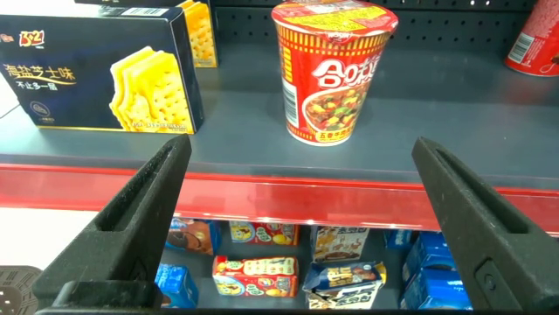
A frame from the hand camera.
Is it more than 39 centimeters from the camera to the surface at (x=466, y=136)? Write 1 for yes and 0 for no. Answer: 0
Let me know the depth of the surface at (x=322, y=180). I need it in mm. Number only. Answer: 229
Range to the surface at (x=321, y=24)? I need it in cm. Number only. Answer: 18.8
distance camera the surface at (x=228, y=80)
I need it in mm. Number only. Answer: 345
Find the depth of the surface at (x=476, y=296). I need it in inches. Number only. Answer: 3.2
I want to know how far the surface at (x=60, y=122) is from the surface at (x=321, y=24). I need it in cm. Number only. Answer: 25.2
